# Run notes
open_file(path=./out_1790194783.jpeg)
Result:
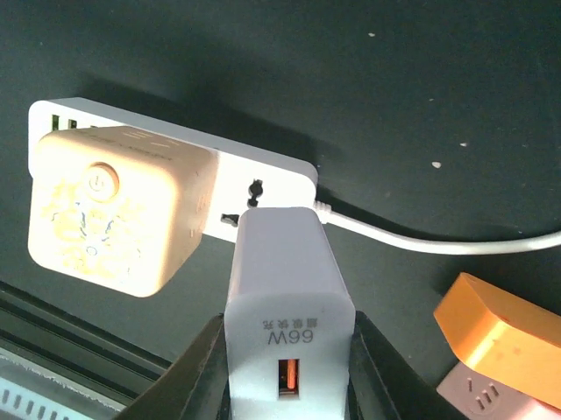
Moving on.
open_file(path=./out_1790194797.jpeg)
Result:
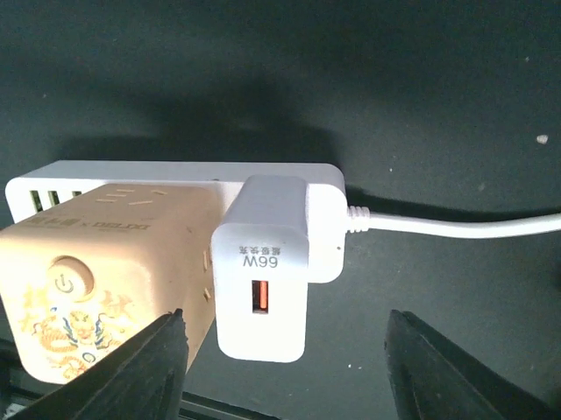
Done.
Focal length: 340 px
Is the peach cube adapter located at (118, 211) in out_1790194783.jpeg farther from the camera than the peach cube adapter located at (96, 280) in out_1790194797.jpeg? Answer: Yes
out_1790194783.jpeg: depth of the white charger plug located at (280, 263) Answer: Roughly 82 mm
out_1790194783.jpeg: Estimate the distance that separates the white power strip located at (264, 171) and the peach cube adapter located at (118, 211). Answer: Roughly 74 mm
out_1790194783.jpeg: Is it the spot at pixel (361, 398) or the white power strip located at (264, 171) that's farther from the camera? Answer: The white power strip located at (264, 171)
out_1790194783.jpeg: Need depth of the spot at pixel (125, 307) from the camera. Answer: Roughly 254 mm
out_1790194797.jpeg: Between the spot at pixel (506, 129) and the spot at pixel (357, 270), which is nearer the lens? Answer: The spot at pixel (506, 129)
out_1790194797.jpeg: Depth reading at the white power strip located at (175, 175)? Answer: Roughly 148 mm
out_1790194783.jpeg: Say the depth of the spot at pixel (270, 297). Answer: Roughly 71 mm
